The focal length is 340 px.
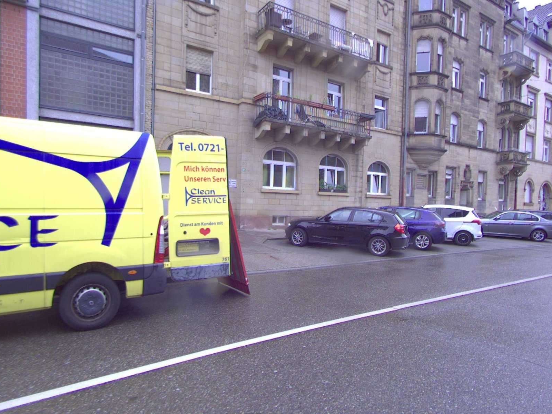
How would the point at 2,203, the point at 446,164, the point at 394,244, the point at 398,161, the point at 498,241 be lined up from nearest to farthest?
the point at 2,203
the point at 394,244
the point at 498,241
the point at 398,161
the point at 446,164

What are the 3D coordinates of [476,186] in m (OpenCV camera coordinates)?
(15.60, -1.51, 27.41)

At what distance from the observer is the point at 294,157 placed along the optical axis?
16.5 meters

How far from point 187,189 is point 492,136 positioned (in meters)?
29.8

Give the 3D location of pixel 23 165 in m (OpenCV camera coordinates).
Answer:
(-2.83, -0.45, 3.65)

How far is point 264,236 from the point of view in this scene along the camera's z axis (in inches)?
504

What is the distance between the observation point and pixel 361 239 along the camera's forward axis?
10981 mm

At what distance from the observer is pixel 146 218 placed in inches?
171

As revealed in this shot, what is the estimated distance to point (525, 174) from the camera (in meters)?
31.1

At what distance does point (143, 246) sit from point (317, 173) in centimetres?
1737

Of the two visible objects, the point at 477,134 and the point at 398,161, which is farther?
the point at 477,134

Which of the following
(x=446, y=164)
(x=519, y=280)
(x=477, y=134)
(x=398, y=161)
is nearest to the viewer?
(x=519, y=280)

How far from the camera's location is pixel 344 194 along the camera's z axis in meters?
18.3

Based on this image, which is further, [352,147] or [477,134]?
[477,134]

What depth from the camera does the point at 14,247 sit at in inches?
139

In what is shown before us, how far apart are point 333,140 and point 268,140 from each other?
392 cm

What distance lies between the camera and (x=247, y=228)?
14822mm

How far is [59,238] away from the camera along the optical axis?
12.3 ft

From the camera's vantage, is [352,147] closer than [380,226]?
No

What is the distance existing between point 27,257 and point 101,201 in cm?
97

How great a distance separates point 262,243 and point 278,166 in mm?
8162

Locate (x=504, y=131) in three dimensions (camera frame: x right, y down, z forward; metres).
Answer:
(18.89, -6.00, 29.24)

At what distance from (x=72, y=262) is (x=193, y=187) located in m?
1.76
